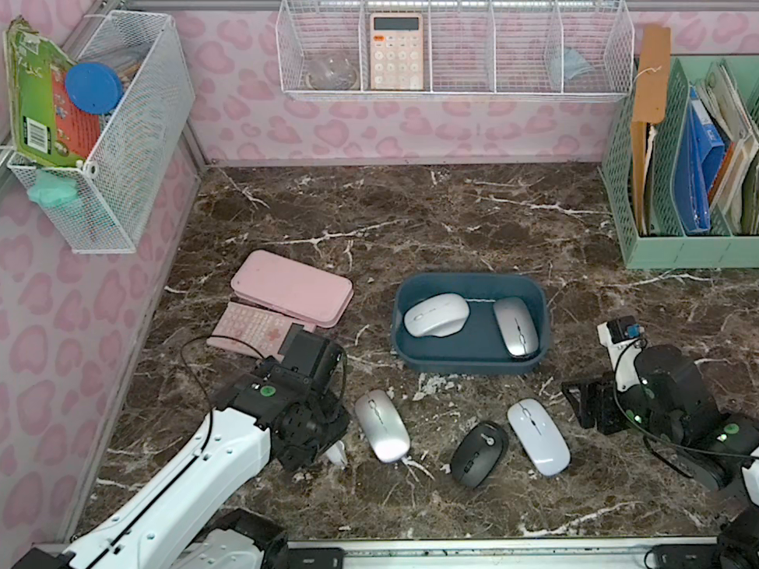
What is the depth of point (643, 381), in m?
0.67
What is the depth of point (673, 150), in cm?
101.8
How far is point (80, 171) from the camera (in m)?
0.70
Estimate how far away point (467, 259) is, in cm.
107.4
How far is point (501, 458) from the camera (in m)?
0.84
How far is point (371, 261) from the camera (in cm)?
107.5
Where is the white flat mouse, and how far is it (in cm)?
(535, 428), 85.6 cm
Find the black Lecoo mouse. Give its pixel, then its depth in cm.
(476, 456), 82.5 cm
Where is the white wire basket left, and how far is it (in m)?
(103, 202), 0.740 m
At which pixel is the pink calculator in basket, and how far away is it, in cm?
(397, 52), 96.1 cm
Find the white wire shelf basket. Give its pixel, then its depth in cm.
(379, 36), 96.3 cm
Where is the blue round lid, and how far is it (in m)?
(94, 88), 0.762 m
